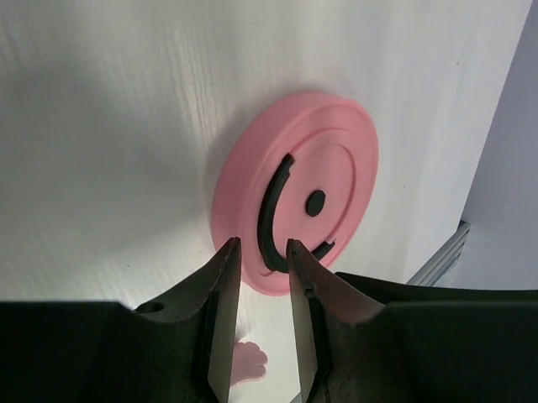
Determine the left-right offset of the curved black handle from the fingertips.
right by 0.4 cm
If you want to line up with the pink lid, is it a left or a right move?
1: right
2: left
1
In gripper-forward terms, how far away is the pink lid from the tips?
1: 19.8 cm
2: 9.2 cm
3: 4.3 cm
3
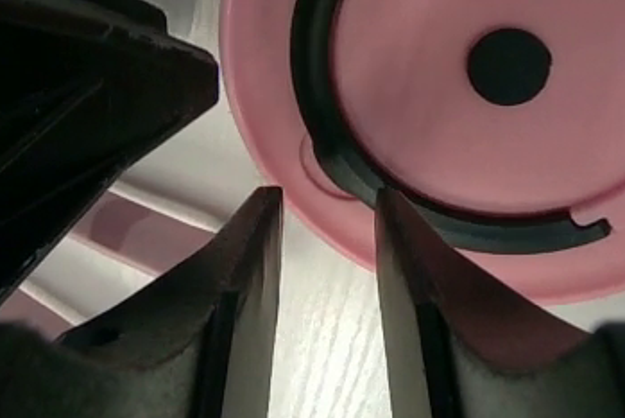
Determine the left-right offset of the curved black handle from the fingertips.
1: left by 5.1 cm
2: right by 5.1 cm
2
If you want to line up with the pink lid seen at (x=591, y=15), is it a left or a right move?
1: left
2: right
2
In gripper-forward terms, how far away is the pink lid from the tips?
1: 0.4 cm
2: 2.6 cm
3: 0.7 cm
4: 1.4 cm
2
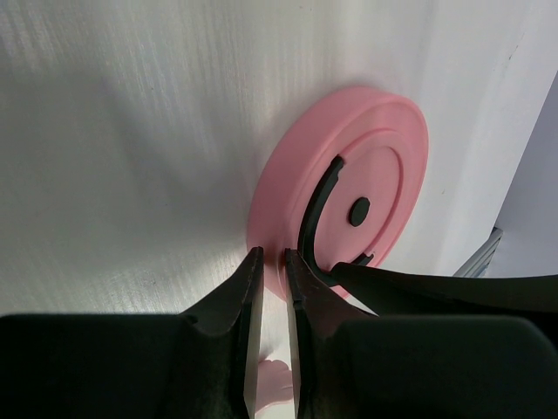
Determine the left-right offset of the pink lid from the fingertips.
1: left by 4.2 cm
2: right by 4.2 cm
2
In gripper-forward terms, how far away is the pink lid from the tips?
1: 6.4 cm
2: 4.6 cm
2
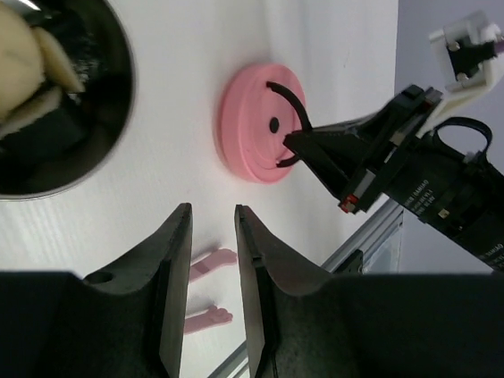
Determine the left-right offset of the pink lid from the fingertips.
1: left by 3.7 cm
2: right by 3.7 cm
2
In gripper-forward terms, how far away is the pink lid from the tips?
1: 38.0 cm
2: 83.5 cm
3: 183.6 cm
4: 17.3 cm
4
